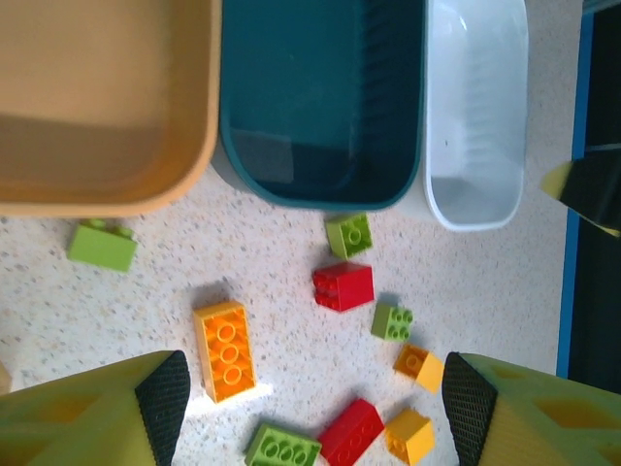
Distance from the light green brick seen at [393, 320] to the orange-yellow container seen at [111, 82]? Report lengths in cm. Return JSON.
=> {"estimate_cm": 29.5}
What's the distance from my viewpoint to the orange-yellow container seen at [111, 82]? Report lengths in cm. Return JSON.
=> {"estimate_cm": 22.9}
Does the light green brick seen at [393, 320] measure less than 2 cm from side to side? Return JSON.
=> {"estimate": false}
